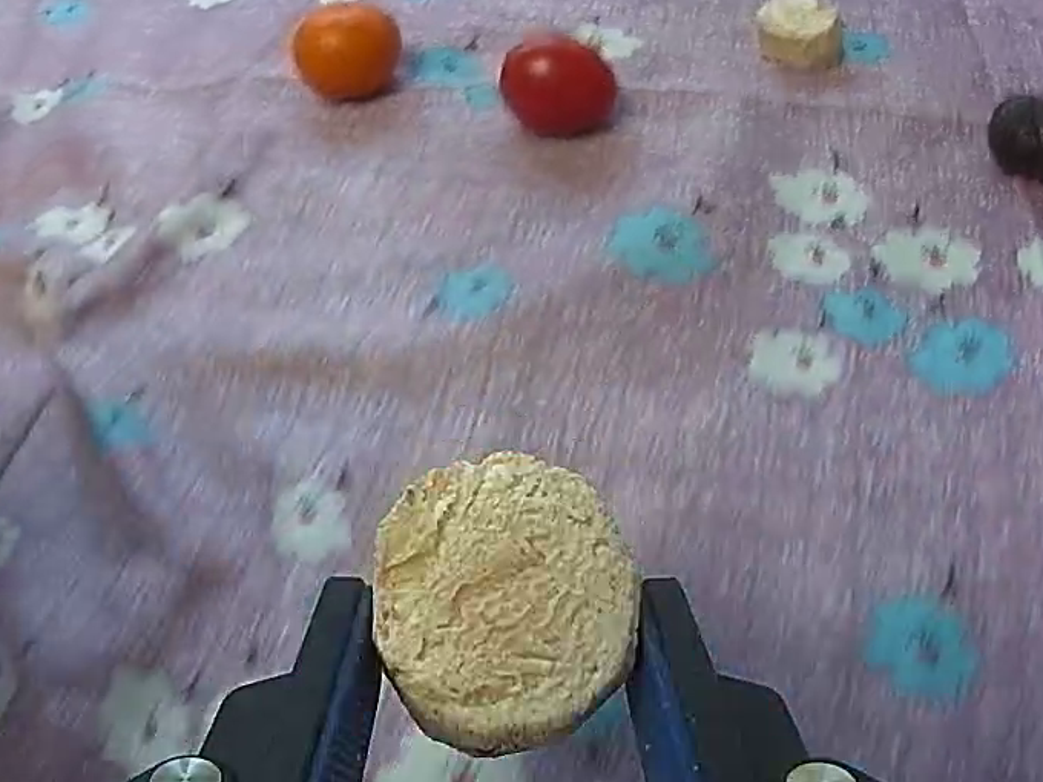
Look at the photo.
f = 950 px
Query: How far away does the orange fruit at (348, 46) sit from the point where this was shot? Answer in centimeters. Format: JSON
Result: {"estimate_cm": 28.2}
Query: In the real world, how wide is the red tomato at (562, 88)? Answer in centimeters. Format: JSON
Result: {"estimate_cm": 3.4}
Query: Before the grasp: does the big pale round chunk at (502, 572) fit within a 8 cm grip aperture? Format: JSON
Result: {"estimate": true}
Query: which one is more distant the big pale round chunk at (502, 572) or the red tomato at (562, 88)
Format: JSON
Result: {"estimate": "red tomato"}
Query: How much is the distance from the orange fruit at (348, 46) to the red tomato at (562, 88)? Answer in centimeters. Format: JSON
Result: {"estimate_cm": 7.4}
